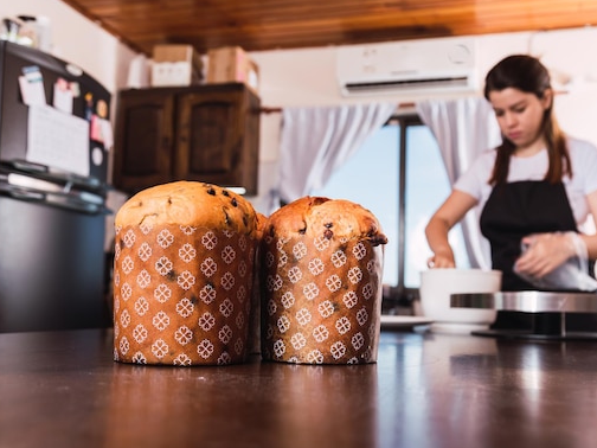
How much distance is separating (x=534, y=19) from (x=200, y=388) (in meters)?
3.94

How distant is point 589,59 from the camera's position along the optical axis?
3971 mm

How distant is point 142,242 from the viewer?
0.57m

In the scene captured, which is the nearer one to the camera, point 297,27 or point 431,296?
point 431,296

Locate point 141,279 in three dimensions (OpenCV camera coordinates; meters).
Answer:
(-0.12, 0.04, 0.57)

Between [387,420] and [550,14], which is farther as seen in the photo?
[550,14]

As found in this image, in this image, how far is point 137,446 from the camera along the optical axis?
0.25 meters

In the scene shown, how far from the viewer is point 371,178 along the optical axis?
445 cm

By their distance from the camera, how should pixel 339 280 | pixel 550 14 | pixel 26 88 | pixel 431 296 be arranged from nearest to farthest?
1. pixel 339 280
2. pixel 431 296
3. pixel 26 88
4. pixel 550 14

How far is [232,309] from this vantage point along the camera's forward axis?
22.8 inches

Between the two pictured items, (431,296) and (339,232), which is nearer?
(339,232)

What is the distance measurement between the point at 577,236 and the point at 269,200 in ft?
9.78

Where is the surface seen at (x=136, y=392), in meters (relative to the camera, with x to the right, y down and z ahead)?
(-0.09, 0.09, 0.39)

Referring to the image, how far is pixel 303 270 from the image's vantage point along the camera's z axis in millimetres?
611

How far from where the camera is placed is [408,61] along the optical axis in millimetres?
4103

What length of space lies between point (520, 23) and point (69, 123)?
2492mm

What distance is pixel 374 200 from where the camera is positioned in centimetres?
443

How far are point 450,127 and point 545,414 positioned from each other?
12.8 feet

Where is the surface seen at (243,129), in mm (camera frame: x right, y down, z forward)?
(-315, -540, 4098)

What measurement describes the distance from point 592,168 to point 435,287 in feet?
1.96

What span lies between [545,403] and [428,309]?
1.17m

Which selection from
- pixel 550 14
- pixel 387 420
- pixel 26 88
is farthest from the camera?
pixel 550 14

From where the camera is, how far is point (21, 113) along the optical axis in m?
2.82
